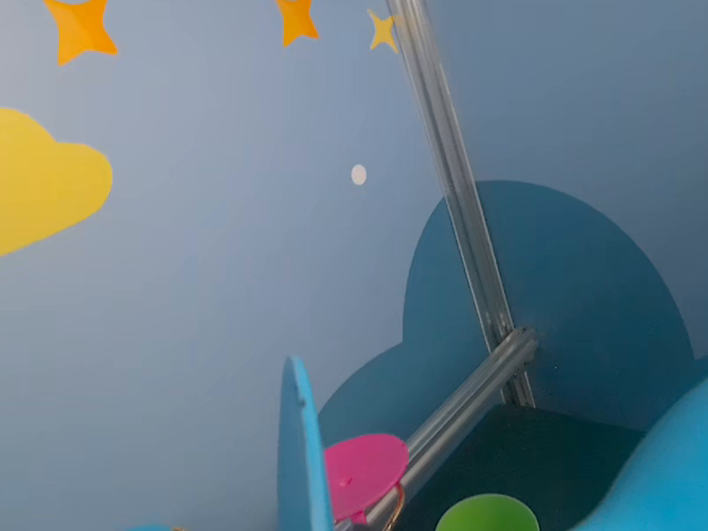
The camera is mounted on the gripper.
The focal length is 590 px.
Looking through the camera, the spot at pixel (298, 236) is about 685 mm away.
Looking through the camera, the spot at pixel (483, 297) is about 905 mm away.
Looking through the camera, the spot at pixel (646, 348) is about 785 mm away.
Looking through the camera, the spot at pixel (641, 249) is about 732 mm away.
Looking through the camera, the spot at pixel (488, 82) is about 769 mm away.
